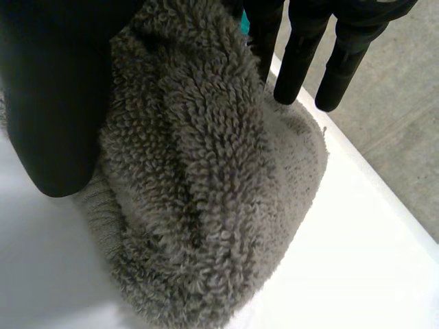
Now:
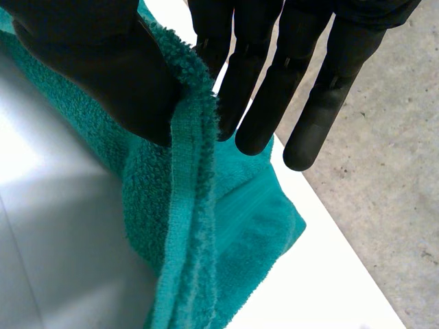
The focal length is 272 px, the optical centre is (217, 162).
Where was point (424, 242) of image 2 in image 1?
out of view
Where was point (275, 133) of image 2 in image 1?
[378, 174]
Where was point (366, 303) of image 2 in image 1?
out of view
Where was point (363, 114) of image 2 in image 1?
out of view
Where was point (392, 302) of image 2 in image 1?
out of view
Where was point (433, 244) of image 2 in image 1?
out of view
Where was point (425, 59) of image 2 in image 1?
out of view
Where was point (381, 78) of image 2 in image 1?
out of view
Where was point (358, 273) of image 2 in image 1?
out of view
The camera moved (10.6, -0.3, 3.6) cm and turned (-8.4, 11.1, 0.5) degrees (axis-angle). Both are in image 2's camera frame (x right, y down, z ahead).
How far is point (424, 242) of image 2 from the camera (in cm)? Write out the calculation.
Same point in image 1: out of view, so can't triangulate
Estimated depth ≈ 49.1 cm
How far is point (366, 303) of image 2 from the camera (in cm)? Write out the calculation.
Same point in image 1: out of view, so can't triangulate
Estimated depth ≈ 42.8 cm
